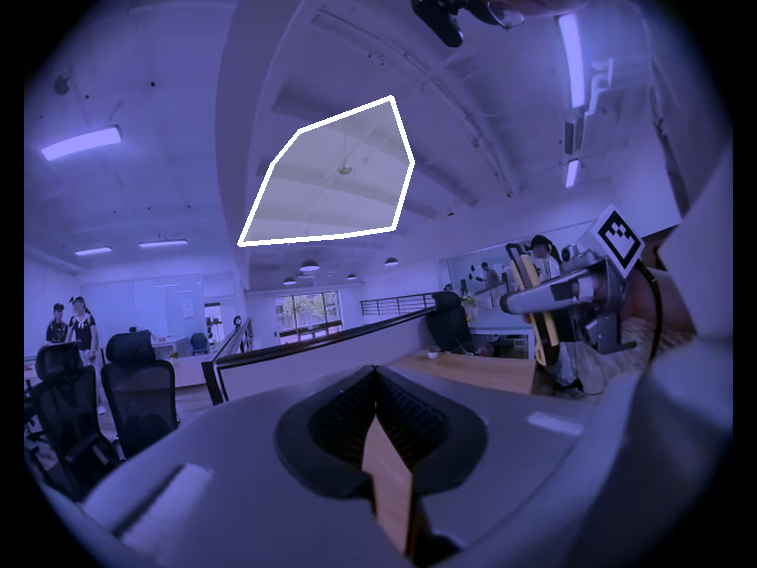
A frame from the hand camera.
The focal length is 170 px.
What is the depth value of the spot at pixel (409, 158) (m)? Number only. 2.82
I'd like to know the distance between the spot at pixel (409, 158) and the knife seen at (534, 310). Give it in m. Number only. 3.61
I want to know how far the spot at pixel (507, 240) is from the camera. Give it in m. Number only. 4.54
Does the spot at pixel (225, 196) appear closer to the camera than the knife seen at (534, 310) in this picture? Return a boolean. False
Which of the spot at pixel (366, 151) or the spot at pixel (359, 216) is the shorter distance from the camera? spot at pixel (366, 151)
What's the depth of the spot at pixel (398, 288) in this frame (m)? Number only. 6.48
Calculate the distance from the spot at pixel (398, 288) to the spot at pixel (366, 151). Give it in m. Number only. 4.68
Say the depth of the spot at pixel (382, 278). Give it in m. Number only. 6.59
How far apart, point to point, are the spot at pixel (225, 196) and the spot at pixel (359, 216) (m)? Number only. 4.48
